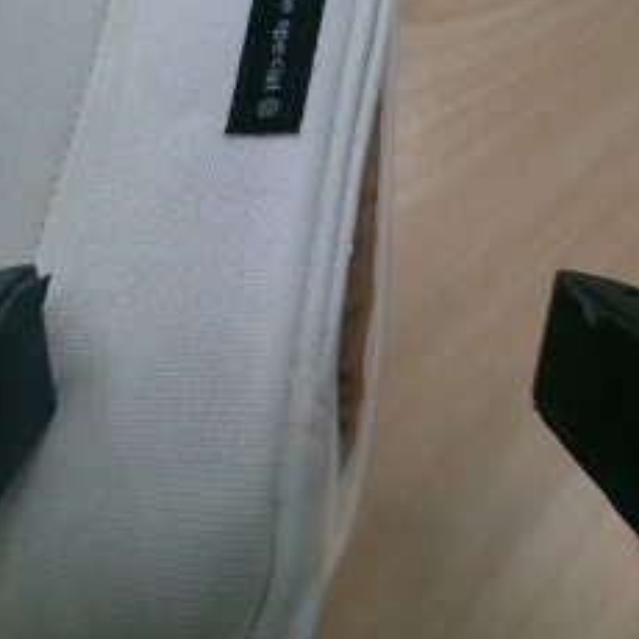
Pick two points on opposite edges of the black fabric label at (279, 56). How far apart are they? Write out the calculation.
Physical size ≈ 1.4 cm
Edge pixels: (245, 49), (313, 63)
Apparent size = √((313 − 245)² + (63 − 49)²) = 69 px
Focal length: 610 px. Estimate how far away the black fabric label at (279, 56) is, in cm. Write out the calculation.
Depth = focal length × physical size / apparent size = 610 × 1.4 / 69 = 12.4 cm
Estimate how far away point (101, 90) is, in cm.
12.9
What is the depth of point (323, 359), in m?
0.095
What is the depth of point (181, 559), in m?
0.089
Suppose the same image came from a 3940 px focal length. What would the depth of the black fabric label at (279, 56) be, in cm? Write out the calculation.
Depth = focal length × physical size / apparent size = 3940 × 1.4 / 69 = 79.9 cm
